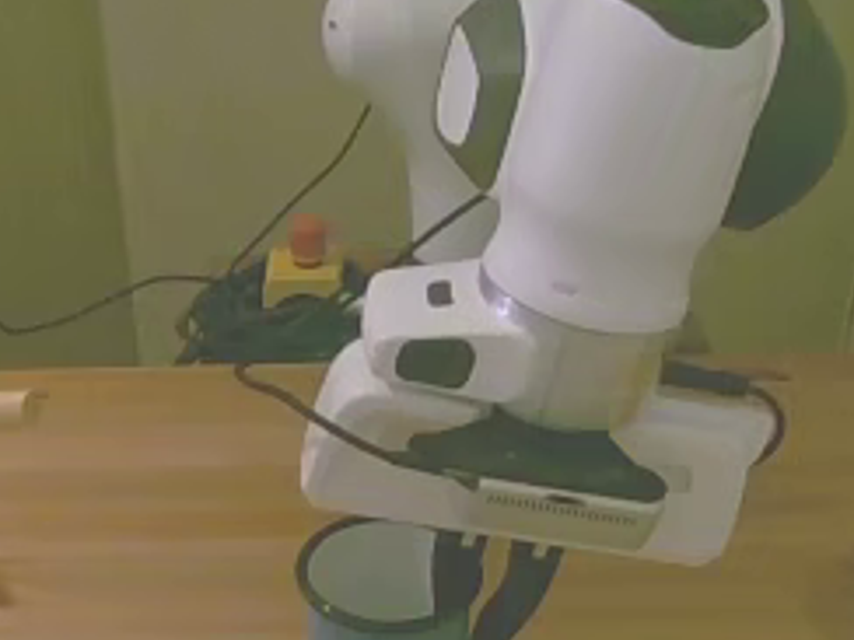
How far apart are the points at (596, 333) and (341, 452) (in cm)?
12.4
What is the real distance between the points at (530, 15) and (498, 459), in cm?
18.7
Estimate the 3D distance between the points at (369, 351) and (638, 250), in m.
0.114
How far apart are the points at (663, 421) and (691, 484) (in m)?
0.037
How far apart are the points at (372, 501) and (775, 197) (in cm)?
22.2
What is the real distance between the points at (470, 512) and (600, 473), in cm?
6.0
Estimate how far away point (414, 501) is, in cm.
61.9
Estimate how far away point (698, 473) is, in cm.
60.6
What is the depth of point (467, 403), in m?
0.578
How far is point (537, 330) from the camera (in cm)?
54.8
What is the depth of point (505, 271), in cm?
55.3
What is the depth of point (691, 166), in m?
0.503
